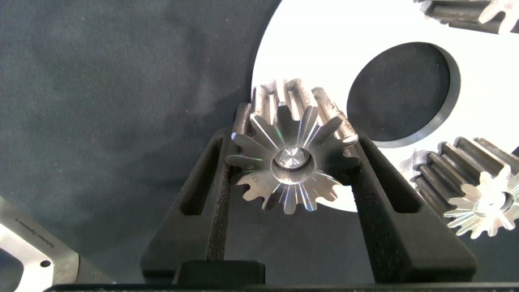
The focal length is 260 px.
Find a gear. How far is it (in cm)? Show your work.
Pixel: (290, 158)
Opposite edges: (286, 212), (298, 79)
Size in the image = sqrt((298 - 286)^2 + (212 - 79)^2) = 134 px
Actual size: about 5.7 cm
Distance = focal length * actual size / size in the image = 260 * 5.7 / 134 = 11.1 cm
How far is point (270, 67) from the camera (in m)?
0.11
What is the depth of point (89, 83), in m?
0.12
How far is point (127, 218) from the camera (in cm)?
16.7
